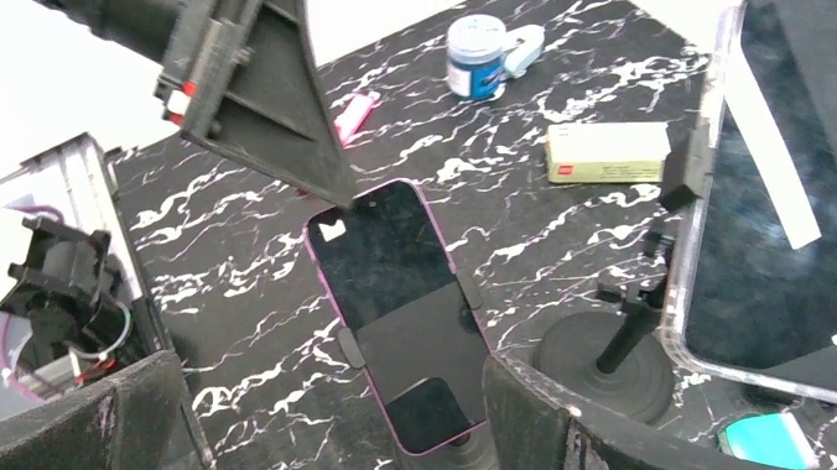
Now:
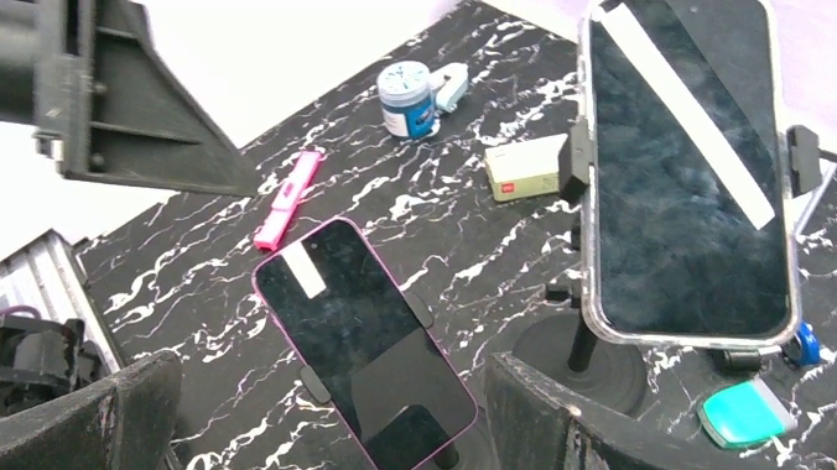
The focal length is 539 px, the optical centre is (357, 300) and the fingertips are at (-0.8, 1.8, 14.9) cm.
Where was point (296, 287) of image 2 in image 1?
[348, 245]
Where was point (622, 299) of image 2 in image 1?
[708, 326]
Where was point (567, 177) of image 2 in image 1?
[676, 185]
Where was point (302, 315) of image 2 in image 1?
[349, 274]
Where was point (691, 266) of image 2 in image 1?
[792, 304]
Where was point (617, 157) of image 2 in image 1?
[735, 171]
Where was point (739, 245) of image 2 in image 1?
out of view
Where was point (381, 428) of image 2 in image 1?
[398, 395]
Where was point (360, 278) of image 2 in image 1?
[414, 247]
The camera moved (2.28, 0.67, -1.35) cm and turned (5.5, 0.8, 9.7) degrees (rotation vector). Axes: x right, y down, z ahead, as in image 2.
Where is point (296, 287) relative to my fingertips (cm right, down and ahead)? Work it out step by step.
Same point in image 1: (348, 245)
Lens distortion: small
With the camera's turn undone = (348, 245) rotated by (-5.5, -0.8, -9.7) degrees = (336, 300)
Parallax in x = 336 - 296 = 40 px
Pixels from centre = 336 - 357 = -21 px
Depth = (focal length * move right - pixels from centre * move ahead) / parallax = (539 * 2.28 - (-21) * (-1.35)) / 40 = (1228.92 - 28.35) / 40 = 1200.57 / 40 = 30.0 cm
Right of the camera = (x - centre x) * depth / focal length = (296 - 357) * 30.0 / 539 = -3.4 cm
Down from the camera = (y - centre y) * depth / focal length = (287 - 300) * 30.0 / 539 = -0.7 cm
Offset = (right, down, depth) - fingertips = (-3.4, -0.7, 30.0) - (-0.8, 1.8, 14.9) = (-2.6, -2.5, 15.1) cm
Between the fingers? no
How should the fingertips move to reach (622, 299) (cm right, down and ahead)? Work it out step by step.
Same point in image 1: (708, 326)
Lens distortion: small
With the camera's turn undone = (708, 326) rotated by (-5.5, -0.8, -9.7) degrees = (702, 319)
Parallax in x = 702 - 622 = 80 px
Pixels from centre = 702 - 357 = 345 px
Depth = (focal length * move right - pixels from centre * move ahead) / parallax = (539 * 2.28 - 345 * (-1.35)) / 80 = (1228.92 - (-465.75)) / 80 = 1694.67 / 80 = 21.2 cm
Right of the camera = (x - centre x) * depth / focal length = (622 - 357) * 21.2 / 539 = 10.4 cm
Down from the camera = (y - centre y) * depth / focal length = (299 - 300) * 21.2 / 539 = 0.0 cm
Offset = (right, down, depth) - fingertips = (10.4, 0.0, 21.2) - (-0.8, 1.8, 14.9) = (11.2, -1.8, 6.3) cm
Between the fingers? no
